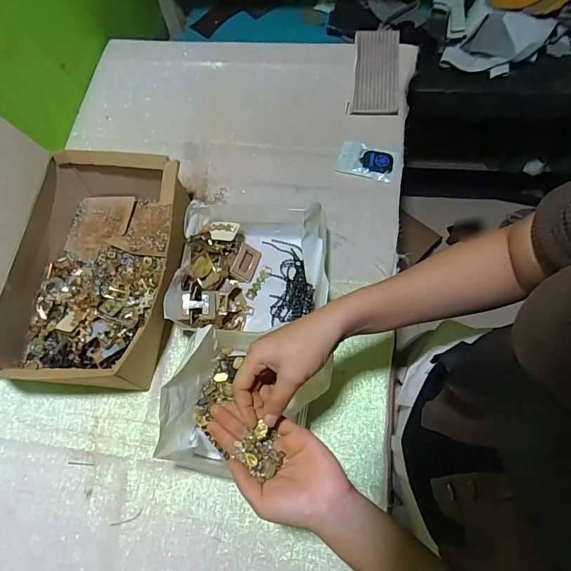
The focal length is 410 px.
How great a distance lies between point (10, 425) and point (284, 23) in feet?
3.337

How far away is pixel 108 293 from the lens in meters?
0.571

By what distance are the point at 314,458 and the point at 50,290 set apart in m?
0.447

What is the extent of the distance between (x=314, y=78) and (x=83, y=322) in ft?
1.894

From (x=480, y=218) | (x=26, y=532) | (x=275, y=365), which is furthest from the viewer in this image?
(x=480, y=218)

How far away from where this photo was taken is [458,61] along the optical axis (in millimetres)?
875

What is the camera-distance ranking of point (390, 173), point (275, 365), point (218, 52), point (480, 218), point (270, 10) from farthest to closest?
point (480, 218)
point (270, 10)
point (218, 52)
point (390, 173)
point (275, 365)

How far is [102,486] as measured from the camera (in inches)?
20.37

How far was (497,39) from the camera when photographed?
860mm

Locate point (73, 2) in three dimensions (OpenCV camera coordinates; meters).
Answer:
(-0.389, -0.519, 0.750)

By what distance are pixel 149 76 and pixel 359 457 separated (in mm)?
746

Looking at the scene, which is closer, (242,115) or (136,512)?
(136,512)

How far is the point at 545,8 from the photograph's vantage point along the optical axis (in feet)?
2.739

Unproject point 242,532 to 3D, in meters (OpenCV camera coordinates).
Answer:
(-0.054, 0.304, 0.493)

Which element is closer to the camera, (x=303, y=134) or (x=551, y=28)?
(x=303, y=134)

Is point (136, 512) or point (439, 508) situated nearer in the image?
point (439, 508)

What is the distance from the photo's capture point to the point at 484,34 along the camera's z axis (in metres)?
0.861

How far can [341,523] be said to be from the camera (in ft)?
1.117

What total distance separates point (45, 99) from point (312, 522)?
773 millimetres

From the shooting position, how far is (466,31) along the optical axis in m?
0.866

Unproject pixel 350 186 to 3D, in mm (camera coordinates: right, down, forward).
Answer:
(105, -160, 672)

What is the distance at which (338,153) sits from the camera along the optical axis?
711 mm

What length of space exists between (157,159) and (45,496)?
0.480m
